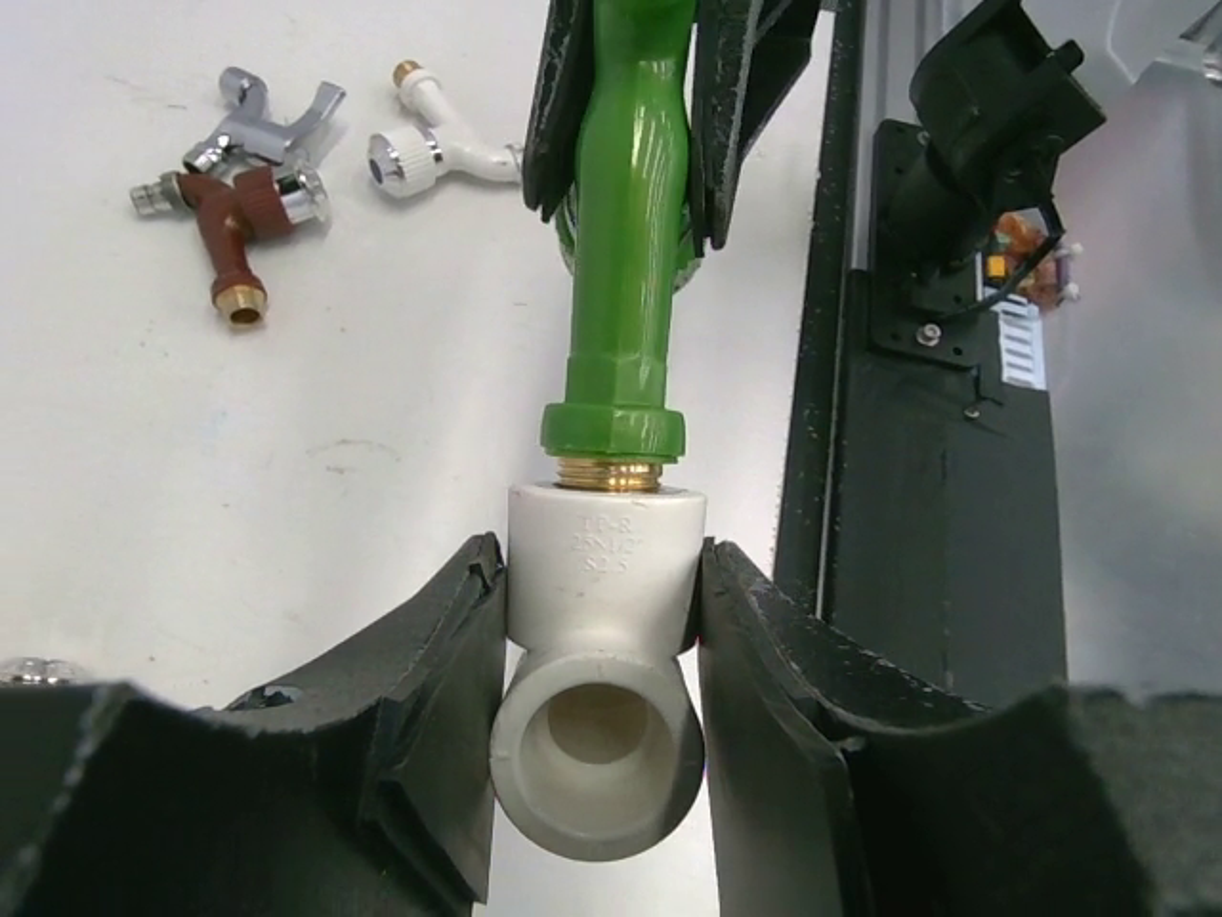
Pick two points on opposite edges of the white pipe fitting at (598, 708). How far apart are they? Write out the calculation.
Actual size: about 5.9 cm
Edge pixels: (594, 860), (605, 494)
Apparent size = sqrt((605 - 594)^2 + (860 - 494)^2) = 366 px
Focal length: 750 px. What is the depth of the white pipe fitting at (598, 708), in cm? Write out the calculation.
Depth = focal length * actual size / apparent size = 750 * 5.9 / 366 = 12.1 cm
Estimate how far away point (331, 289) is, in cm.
42.7
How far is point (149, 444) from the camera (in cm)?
37.7
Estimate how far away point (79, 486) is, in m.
0.36
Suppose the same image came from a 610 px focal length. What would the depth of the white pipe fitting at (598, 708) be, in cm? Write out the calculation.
Depth = focal length * actual size / apparent size = 610 * 5.9 / 366 = 9.8 cm
